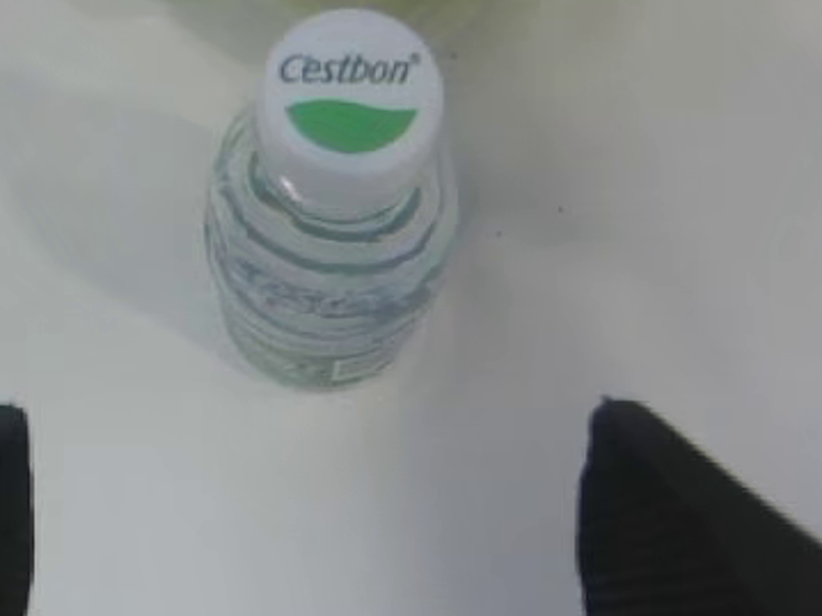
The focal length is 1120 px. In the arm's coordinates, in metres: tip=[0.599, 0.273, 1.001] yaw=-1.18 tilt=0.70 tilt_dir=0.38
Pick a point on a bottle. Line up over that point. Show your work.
Bottle: pixel (333, 195)
Spot straight below the gripper: (282, 544)
Error right in the picture: about 0.006 m
Error up in the picture: about 0.052 m
Picture right, in the arm's axes = (cos(yaw), sin(yaw)) = (cos(-1.18), sin(-1.18)) = (0.381, -0.925)
Picture up, in the arm's axes = (-sin(yaw), cos(yaw)) = (0.925, 0.381)
Move = error right * picture right + error up * picture up = 0.006 * (0.381, -0.925) + 0.052 * (0.925, 0.381) = (0.050, 0.014) m
Goal = tip + move = (0.599, 0.273) + (0.050, 0.014) = (0.649, 0.287) m
Length of the move = sqrt(0.050^2 + 0.014^2) = 0.052 m
Lined up already (within 0.02 m)? 0.052 >= 0.02, so no
